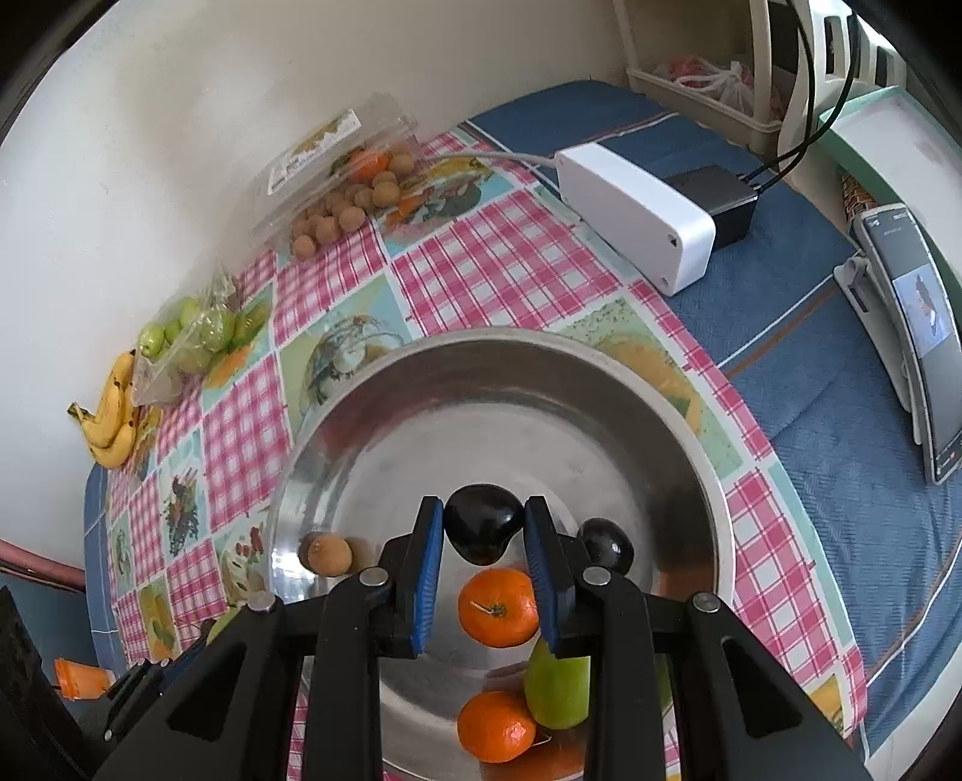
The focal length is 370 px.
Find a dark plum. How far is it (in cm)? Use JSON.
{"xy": [481, 523], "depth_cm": 11.6}
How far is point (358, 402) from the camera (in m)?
0.200
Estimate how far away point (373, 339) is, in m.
0.249
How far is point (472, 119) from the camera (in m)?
0.337
